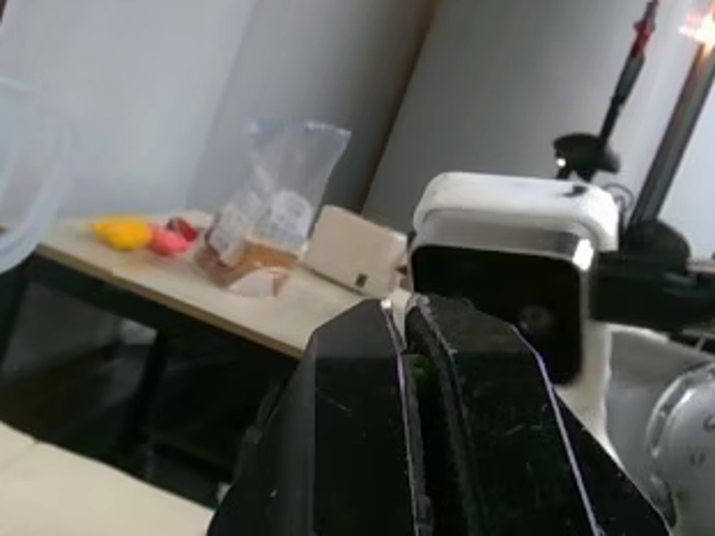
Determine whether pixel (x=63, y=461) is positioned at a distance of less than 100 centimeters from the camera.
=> yes
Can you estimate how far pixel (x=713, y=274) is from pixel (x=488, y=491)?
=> approx. 15.2 centimeters
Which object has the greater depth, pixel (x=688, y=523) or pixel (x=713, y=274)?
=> pixel (x=688, y=523)
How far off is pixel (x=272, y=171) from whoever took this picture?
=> approx. 149.3 centimeters
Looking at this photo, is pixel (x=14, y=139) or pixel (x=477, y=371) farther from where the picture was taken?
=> pixel (x=14, y=139)
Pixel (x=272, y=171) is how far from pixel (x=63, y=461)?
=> approx. 88.3 centimeters
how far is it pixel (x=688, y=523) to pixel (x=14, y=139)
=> approx. 42.4 centimeters
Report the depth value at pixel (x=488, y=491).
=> approx. 6.4 centimeters
